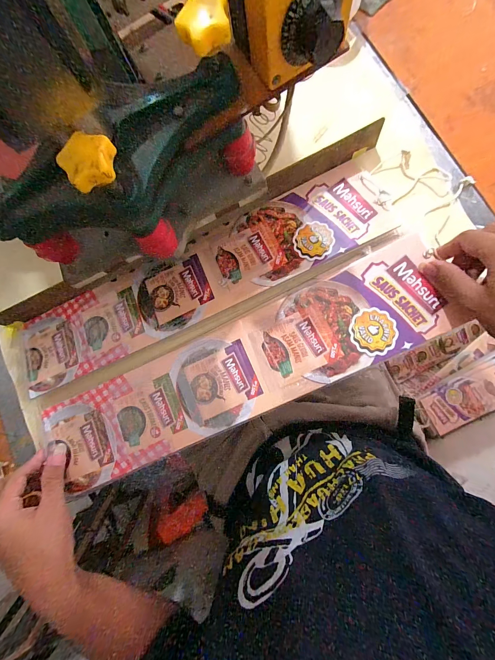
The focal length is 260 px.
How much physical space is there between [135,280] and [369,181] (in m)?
0.35

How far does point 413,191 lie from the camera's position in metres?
0.35

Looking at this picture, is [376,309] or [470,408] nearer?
[376,309]

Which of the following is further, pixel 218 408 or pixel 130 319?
pixel 130 319

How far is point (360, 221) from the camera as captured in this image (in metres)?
0.34

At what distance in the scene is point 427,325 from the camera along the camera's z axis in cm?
30.3

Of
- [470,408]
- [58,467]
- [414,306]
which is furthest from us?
[470,408]

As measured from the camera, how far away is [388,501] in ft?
0.92

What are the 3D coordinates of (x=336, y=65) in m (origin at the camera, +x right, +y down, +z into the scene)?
(0.129, -0.382, 0.382)

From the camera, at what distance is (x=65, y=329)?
15.65 inches

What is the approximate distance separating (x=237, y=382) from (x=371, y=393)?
0.933 ft

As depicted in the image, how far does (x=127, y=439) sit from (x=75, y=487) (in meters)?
0.09

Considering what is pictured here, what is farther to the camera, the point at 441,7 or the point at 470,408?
the point at 470,408

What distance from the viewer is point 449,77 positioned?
1.188 feet

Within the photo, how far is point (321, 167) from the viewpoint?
14.20 inches

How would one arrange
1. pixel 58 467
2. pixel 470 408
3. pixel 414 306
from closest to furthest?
pixel 414 306 < pixel 58 467 < pixel 470 408

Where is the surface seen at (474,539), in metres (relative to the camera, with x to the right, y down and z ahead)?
(0.200, 0.185, 0.234)

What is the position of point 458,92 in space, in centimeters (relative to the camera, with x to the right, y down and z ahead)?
(28.7, -32.3, 36.0)

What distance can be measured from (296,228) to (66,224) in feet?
0.88

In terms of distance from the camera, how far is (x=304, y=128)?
383mm

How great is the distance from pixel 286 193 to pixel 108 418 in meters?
0.40

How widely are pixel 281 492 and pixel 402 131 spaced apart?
52.6 centimetres

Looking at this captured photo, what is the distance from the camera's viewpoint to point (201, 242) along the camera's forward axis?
38.3 centimetres
